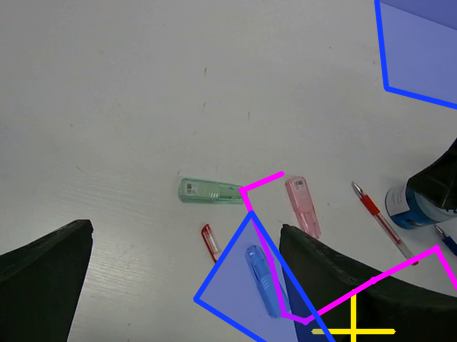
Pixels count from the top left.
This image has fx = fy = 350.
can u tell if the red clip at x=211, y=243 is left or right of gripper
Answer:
Right.
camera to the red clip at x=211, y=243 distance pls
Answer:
Approximately 405 millimeters.
